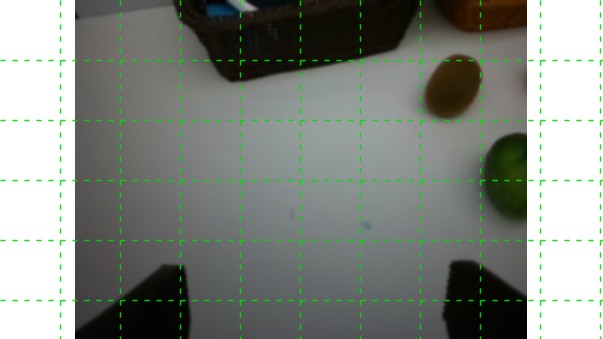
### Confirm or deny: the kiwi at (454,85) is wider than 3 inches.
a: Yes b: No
b

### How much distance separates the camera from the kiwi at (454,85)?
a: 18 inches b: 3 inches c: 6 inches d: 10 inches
a

